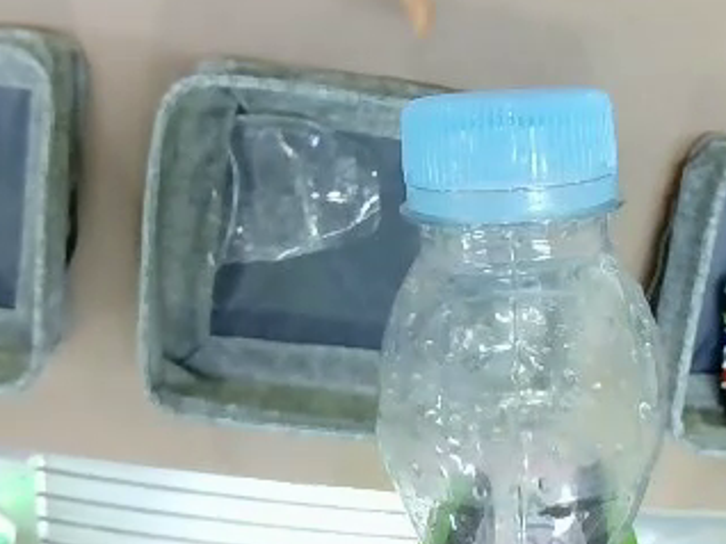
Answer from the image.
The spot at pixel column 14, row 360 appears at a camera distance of 55.4 centimetres.
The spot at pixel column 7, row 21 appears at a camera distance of 52.5 centimetres.
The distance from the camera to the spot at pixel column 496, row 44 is 54.7 centimetres.
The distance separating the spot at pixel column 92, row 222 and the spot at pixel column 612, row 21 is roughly 39.2 centimetres.
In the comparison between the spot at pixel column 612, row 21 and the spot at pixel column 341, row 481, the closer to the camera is the spot at pixel column 612, row 21.
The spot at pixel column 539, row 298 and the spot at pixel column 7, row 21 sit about 53.3 centimetres from each other.
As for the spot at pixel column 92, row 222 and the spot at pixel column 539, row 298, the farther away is the spot at pixel column 92, row 222.
